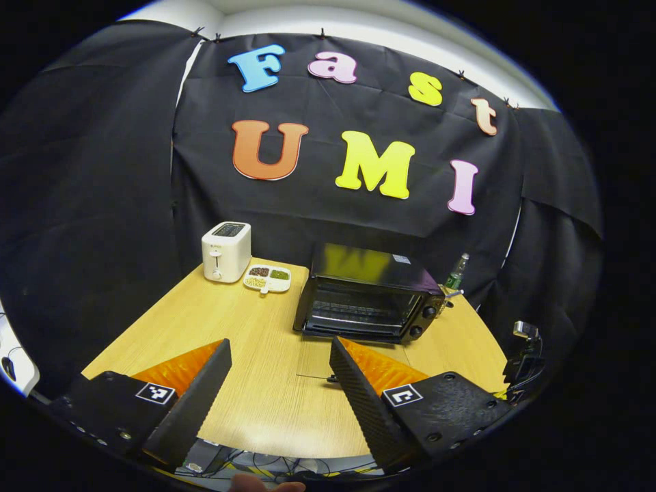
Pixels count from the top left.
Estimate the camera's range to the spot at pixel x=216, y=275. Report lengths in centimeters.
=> 56.5 cm.
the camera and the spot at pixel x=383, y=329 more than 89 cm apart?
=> No
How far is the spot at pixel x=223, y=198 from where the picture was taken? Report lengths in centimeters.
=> About 77.2 cm.
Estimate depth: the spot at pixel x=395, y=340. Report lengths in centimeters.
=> Somewhere near 48.1 cm.
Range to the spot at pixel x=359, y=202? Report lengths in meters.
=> Its depth is about 0.884 m.
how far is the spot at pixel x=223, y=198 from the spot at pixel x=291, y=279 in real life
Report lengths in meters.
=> My estimate is 0.455 m.
